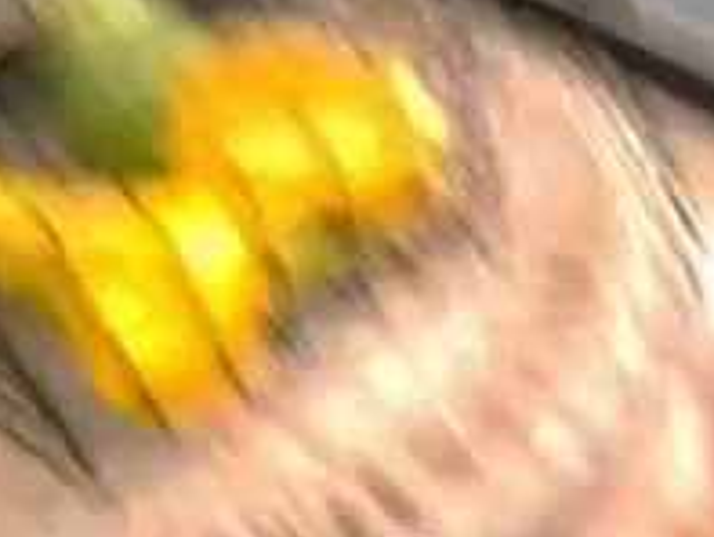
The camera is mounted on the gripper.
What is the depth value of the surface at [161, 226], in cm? 39.9cm.
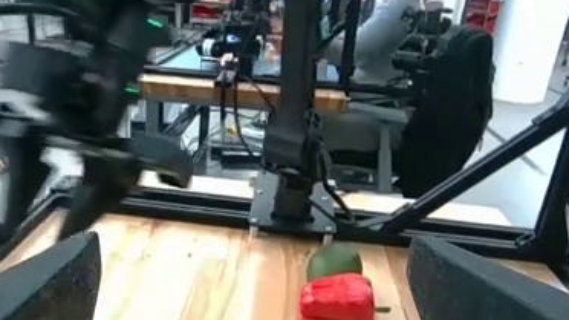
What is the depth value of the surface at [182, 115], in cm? 218.8cm.
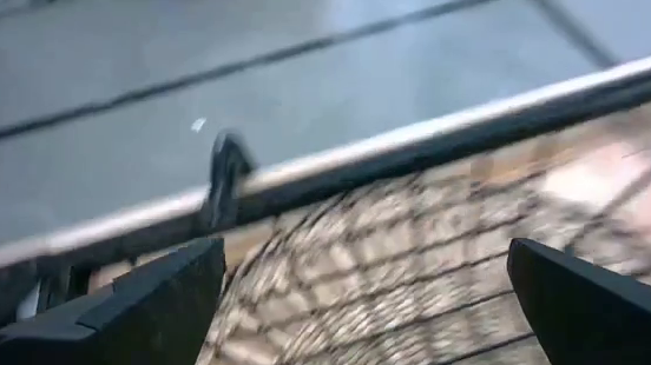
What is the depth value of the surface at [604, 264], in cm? 23.3cm.
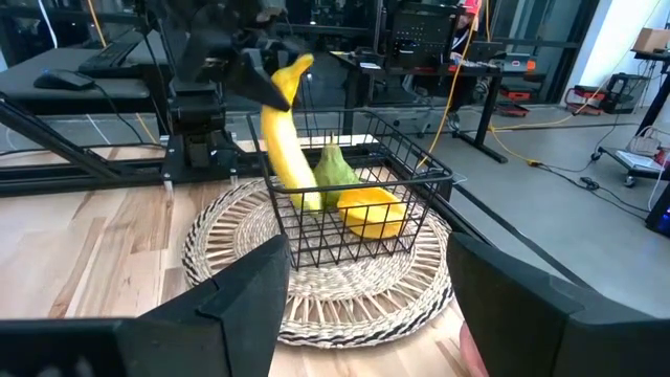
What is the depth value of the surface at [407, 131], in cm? 336.9cm.
